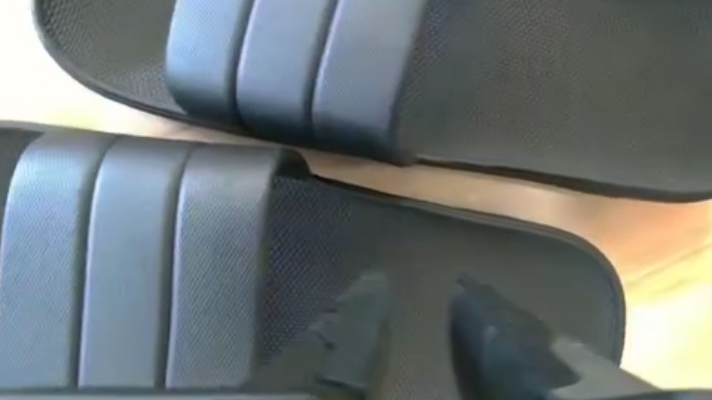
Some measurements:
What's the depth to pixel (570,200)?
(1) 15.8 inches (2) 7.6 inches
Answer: (2) 7.6 inches
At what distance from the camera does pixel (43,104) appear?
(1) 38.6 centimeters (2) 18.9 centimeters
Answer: (2) 18.9 centimeters
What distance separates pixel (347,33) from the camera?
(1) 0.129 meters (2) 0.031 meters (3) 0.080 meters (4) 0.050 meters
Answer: (1) 0.129 meters
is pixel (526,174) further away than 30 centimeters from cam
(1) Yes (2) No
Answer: (2) No
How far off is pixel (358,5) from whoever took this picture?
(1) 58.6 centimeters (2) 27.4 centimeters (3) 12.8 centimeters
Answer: (3) 12.8 centimeters
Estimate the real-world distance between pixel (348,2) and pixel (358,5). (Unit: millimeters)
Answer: 3 millimeters
